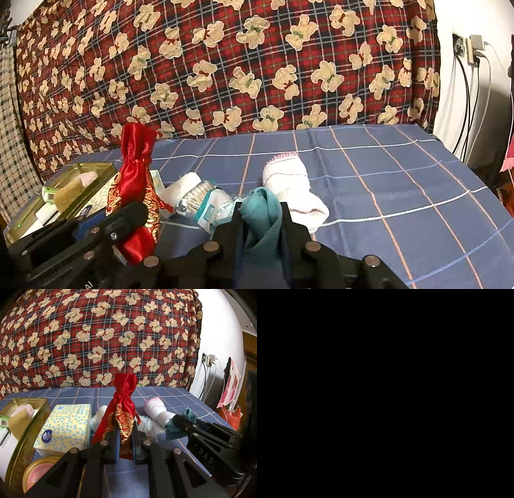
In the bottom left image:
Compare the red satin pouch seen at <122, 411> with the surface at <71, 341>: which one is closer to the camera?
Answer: red satin pouch seen at <122, 411>
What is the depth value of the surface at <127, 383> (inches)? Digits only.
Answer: 4.8
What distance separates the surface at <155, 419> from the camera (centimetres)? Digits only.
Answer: 22.2
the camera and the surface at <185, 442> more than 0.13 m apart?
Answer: Yes.
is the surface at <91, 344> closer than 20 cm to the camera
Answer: No.
